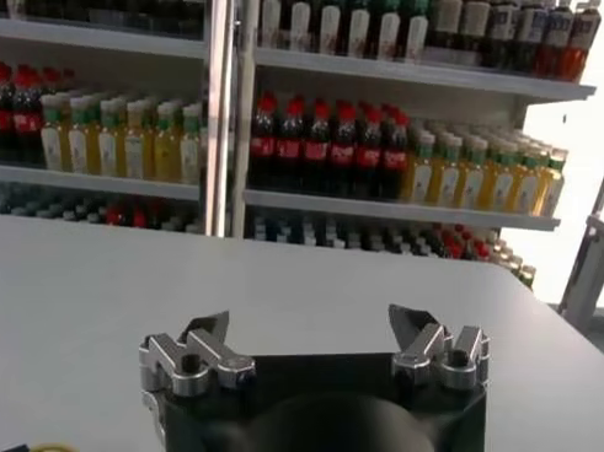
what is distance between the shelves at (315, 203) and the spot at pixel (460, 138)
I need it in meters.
It comes to 0.431 m.
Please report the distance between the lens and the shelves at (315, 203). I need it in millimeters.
About 1077 mm from the camera.
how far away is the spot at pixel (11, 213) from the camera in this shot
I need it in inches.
The spot at pixel (11, 213) sits about 45.3 in away.
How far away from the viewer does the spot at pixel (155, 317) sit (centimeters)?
The camera is 37.3 cm from the spot at pixel (155, 317).
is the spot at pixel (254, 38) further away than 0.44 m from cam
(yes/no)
yes
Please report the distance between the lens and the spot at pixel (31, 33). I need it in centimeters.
The spot at pixel (31, 33) sits about 97.8 cm away.
